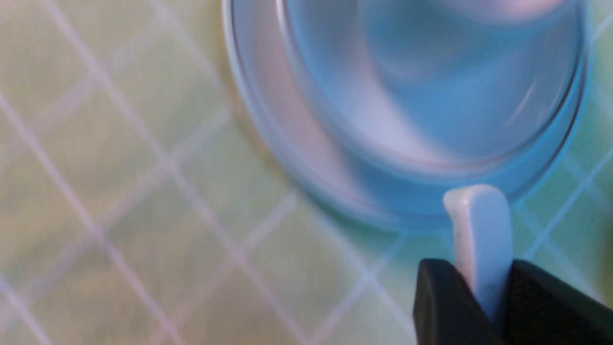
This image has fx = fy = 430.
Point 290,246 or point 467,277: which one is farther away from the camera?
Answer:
point 290,246
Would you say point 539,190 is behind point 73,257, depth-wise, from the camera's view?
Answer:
yes
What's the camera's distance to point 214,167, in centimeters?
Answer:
19.2cm
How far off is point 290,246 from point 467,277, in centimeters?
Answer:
9.9cm
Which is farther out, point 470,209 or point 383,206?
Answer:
point 383,206
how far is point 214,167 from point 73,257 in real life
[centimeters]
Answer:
6.7cm
